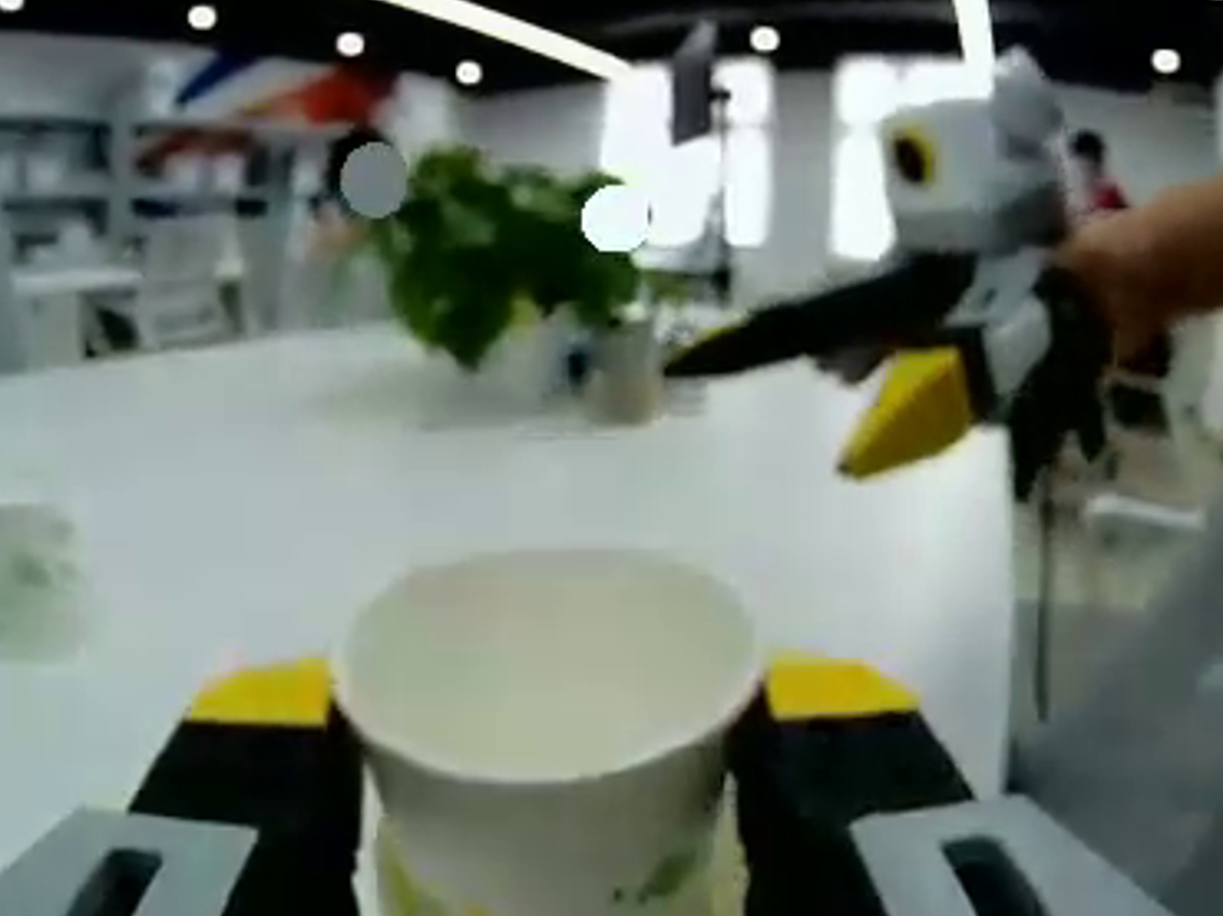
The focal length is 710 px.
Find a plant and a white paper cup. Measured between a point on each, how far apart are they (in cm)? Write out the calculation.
Plant: pixel (480, 249), depth ≈ 71.0 cm
White paper cup: pixel (28, 537), depth ≈ 27.3 cm
Difference across the image ≈ 27.9 cm
Depth difference = 71.0 − 27.3 = 43.7 cm
Distance = √(difference across the image² + depth difference²) = √(27.9² + 43.7²) = 51.8 cm
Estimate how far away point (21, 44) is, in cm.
364.3
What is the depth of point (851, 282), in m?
0.291
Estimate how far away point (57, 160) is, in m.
4.001
